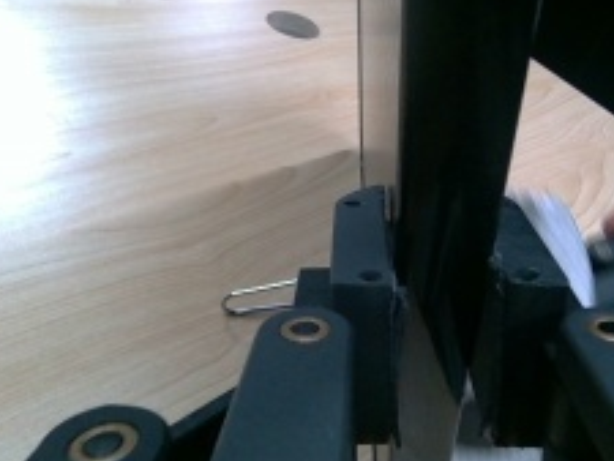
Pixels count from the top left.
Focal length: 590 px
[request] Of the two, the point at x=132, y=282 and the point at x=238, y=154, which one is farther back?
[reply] the point at x=238, y=154
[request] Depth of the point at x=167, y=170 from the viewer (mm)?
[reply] ~354 mm
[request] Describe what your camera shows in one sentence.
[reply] My dark gripper is holding an upright dark, flat object above a light wood-grain surface, with a bent metal wire loop partly visible behind the gripper.
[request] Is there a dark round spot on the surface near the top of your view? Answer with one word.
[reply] Yes
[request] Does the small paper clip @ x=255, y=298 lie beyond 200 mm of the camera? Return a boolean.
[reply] true
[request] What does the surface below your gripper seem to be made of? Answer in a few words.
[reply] Light-coloured wood or wood laminate
